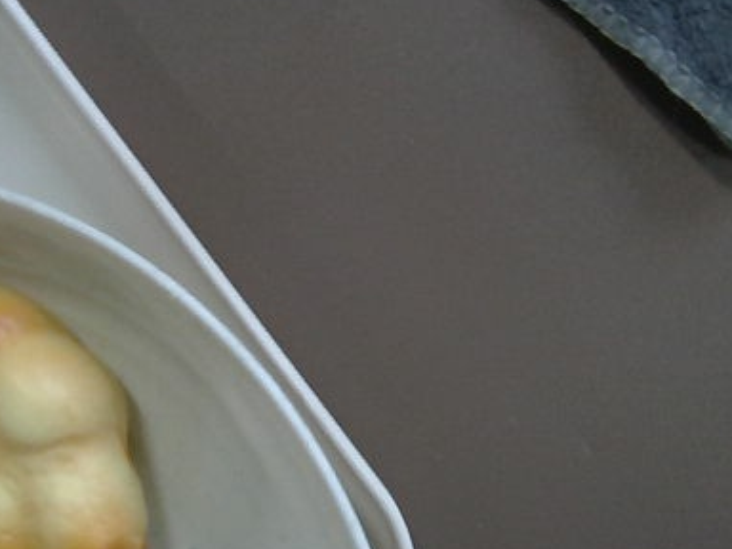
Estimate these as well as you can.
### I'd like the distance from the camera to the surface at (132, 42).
22.1 cm

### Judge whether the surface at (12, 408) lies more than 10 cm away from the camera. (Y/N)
Y

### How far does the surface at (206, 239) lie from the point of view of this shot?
22.1 cm

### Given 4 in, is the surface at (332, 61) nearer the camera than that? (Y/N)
N

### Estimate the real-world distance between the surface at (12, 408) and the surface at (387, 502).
9.4 cm

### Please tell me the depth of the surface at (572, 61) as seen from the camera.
21.0 cm

